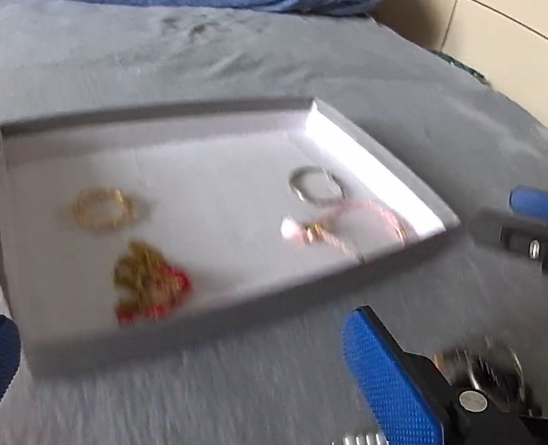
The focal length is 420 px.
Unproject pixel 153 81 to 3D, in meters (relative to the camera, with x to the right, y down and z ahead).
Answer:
(-0.132, -0.159, 0.439)

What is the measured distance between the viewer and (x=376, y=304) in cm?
25.5

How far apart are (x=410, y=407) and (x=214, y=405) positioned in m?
0.12

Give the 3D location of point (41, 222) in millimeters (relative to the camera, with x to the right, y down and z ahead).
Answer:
(-142, 1, 229)

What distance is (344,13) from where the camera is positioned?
1048 mm

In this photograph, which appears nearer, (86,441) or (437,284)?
(86,441)

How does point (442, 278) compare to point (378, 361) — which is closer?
point (378, 361)

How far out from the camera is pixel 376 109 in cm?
53.5

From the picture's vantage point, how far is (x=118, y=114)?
0.29 meters

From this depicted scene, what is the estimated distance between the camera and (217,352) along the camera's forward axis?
0.20 metres

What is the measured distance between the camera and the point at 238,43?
621 mm

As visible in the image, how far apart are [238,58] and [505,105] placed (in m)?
0.55

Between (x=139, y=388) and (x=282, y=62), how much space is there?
1.732ft

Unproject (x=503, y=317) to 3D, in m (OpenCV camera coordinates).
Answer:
(0.175, 0.071, 0.275)

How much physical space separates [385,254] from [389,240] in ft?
0.23

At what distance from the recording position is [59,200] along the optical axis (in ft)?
0.82

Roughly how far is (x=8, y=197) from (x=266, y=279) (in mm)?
175

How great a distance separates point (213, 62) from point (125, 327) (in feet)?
1.50

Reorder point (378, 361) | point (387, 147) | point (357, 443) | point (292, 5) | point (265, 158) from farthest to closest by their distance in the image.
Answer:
point (292, 5), point (387, 147), point (265, 158), point (357, 443), point (378, 361)

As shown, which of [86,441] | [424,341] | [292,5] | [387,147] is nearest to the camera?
[86,441]

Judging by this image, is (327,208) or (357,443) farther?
(327,208)

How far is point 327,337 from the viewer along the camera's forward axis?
22.5cm

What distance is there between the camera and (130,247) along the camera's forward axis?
237mm
